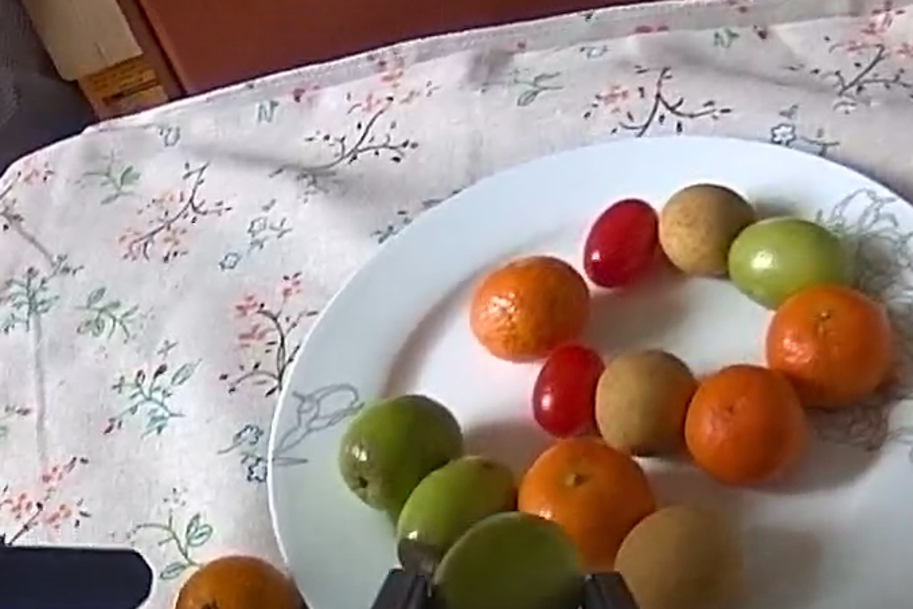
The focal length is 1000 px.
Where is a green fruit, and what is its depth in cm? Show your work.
Location: (395, 441)
Endpoints: (349, 489), (440, 405)
Apparent span = √((440 − 349)² + (489 − 405)²) = 124 px
Actual span ≈ 3.3 cm
Depth = focal length × actual span / apparent span = 1000 × 3.3 / 124 = 26.6 cm
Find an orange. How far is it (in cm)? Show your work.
Location: (748, 429)
Endpoints: (717, 371), (771, 479)
Apparent span = √((771 − 717)² + (479 − 371)²) = 121 px
Actual span ≈ 3.0 cm
Depth = focal length × actual span / apparent span = 1000 × 3.0 / 121 = 24.8 cm
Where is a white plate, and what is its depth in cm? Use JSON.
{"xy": [866, 526], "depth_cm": 22.7}
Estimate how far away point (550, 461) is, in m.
0.240
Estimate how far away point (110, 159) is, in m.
0.451
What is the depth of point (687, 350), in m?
0.283
